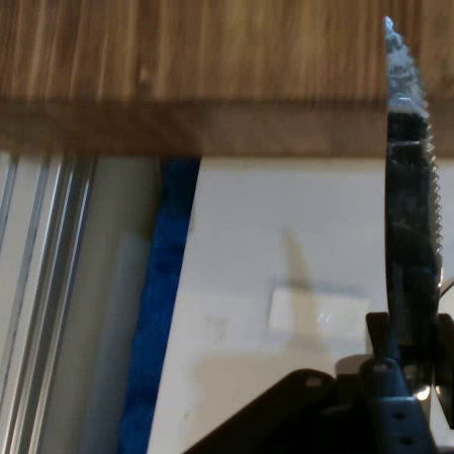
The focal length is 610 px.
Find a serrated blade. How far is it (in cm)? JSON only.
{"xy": [413, 228], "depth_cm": 16.8}
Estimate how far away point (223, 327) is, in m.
0.480
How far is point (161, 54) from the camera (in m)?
0.366
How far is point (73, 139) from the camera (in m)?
0.469
